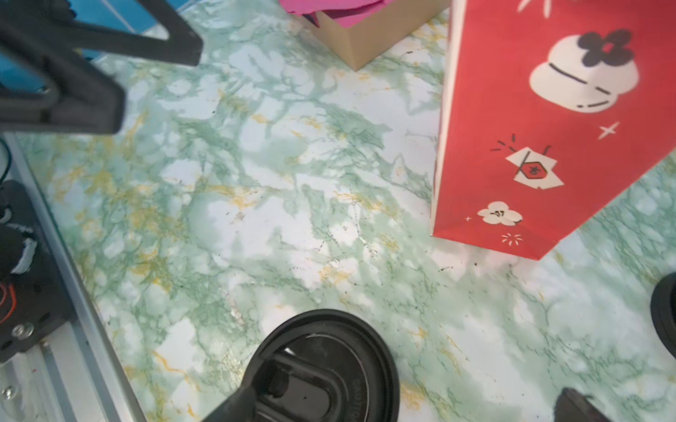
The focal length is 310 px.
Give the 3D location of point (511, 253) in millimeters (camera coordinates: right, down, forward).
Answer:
(169, 38, 274)

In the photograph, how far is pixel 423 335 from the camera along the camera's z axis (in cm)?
26.8

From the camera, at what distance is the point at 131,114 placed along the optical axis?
18.90 inches

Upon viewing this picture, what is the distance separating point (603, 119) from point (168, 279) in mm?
389

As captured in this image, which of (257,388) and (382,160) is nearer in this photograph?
(257,388)

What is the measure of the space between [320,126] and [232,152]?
4.35 inches

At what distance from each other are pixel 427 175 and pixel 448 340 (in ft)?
0.54

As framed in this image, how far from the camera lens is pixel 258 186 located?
0.38 meters

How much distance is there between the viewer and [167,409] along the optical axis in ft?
0.99

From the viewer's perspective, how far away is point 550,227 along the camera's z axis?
8.44 inches

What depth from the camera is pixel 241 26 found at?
51.9cm

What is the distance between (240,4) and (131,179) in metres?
0.31

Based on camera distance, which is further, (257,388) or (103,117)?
(257,388)

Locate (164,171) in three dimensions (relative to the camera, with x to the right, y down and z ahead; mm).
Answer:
(-198, -43, 424)

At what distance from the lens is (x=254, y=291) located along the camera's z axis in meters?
0.33

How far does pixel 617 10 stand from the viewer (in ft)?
0.29
